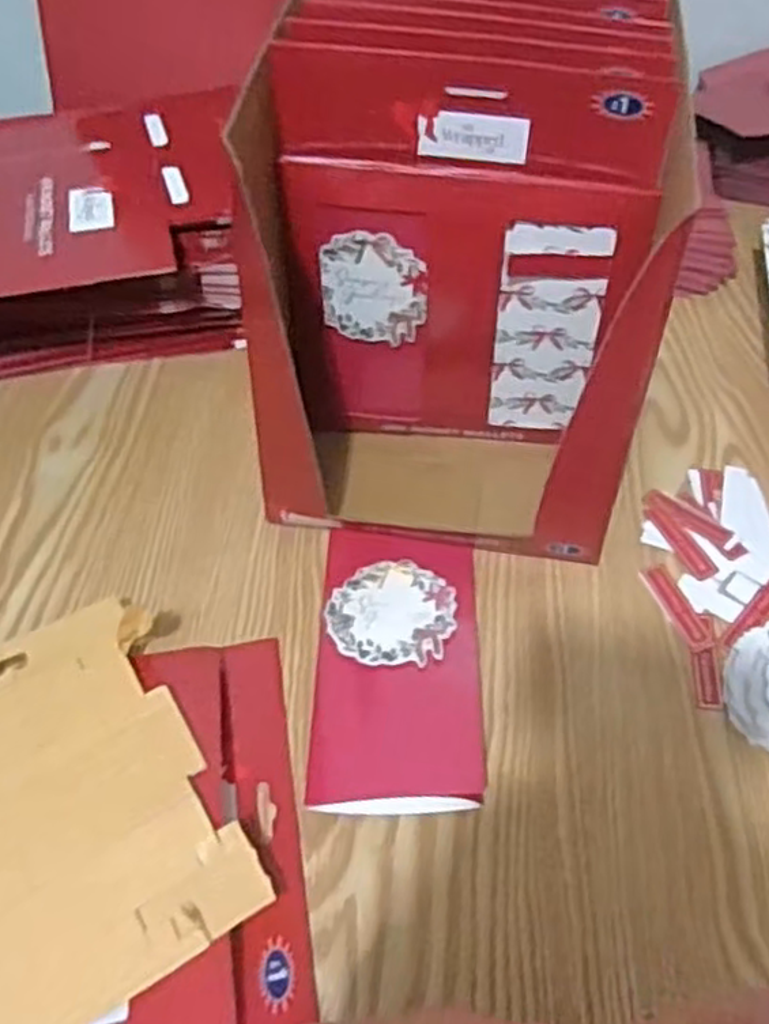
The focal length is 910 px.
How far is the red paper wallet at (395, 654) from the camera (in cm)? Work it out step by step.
Endpoints: (395, 534), (395, 815)
Physical span ≈ 14.8 cm
Span in the image = 815 − 534 = 281 px
Depth = focal length × physical span ÷ span in the image = 910 × 14.8 ÷ 281 = 47.9 cm
